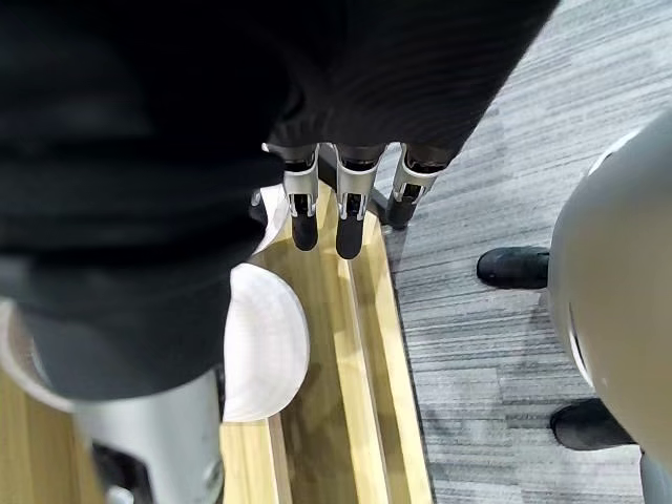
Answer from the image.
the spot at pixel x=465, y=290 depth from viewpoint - 510 mm
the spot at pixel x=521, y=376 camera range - 476 mm
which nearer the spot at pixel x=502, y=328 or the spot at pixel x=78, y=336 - the spot at pixel x=78, y=336
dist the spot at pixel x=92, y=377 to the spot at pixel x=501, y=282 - 528 mm
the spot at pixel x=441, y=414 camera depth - 524 mm
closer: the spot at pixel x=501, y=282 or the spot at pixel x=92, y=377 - the spot at pixel x=92, y=377
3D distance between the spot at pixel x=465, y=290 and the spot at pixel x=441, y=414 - 210 mm
